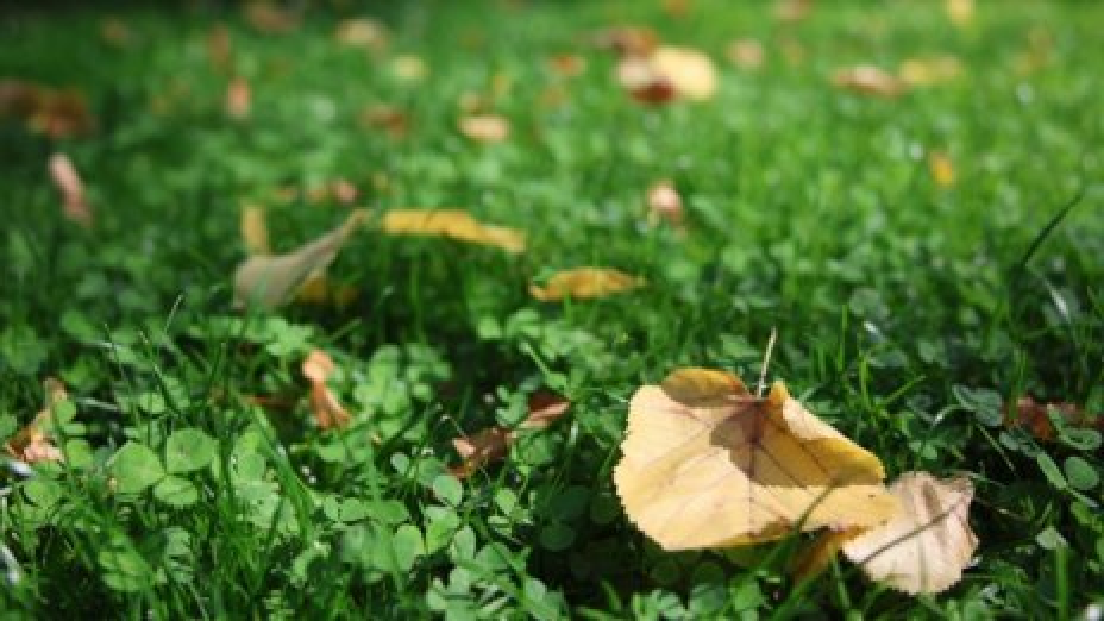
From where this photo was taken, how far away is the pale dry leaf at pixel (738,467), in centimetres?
Approximately 44.0 cm.
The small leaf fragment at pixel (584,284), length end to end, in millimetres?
around 39 mm
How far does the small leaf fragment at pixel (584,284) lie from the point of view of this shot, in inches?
I'd estimate 21.6 in.
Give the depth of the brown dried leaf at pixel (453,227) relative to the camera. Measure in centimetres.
Somewhere near 57.1 cm.
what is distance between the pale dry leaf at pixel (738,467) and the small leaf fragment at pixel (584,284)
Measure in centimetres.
Approximately 12.8 cm.
